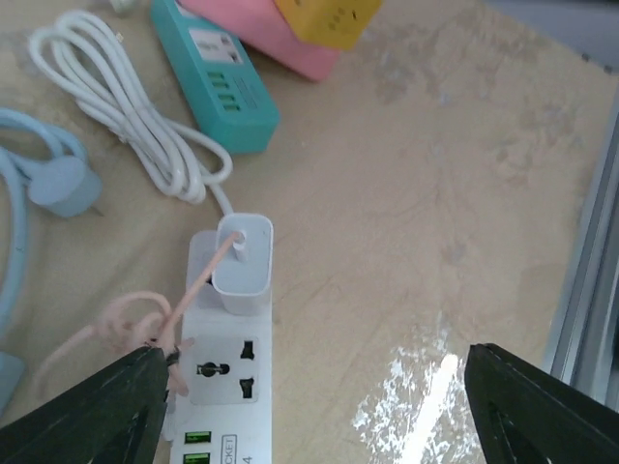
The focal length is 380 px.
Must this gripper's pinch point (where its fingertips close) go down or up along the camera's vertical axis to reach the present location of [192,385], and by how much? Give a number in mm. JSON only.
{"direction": "down", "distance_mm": 44}

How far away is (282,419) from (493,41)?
43.1 cm

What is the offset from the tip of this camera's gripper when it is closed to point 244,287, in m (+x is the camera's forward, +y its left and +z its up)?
(0.079, 0.032, 0.009)

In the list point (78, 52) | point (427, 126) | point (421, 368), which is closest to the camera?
point (421, 368)

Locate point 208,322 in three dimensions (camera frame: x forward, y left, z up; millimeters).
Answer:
(207, 56, -49)

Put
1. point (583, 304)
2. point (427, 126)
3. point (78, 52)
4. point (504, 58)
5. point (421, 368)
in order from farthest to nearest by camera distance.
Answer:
point (504, 58)
point (427, 126)
point (583, 304)
point (78, 52)
point (421, 368)

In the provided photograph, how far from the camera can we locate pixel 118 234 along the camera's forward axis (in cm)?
24.9

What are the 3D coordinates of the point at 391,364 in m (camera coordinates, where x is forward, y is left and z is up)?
(0.245, -0.052, -0.086)

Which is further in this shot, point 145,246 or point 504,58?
point 504,58

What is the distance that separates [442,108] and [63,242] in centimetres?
32.7

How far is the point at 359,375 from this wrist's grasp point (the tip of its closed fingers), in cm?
15.7

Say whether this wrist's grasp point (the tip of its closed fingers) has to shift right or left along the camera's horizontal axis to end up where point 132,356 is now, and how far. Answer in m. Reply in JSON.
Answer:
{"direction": "left", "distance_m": 0.041}

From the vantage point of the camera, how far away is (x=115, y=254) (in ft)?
0.798

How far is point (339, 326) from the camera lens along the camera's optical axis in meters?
0.250

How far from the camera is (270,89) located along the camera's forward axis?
32.4 centimetres

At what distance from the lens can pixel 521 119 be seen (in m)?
0.366

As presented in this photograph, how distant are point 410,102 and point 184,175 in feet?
0.722

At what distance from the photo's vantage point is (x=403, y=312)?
0.859 ft

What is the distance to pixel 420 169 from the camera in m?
0.317

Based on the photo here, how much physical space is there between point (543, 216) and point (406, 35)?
22.6cm

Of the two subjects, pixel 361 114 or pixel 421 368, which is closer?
pixel 421 368

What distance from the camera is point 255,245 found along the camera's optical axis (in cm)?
18.4

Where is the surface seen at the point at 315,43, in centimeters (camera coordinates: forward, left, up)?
(29.9, -0.4, 15.0)

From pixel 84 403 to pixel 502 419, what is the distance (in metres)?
0.082

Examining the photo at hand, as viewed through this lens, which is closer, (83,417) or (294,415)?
(83,417)

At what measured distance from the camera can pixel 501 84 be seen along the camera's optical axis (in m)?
0.382

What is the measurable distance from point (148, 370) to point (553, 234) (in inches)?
13.12
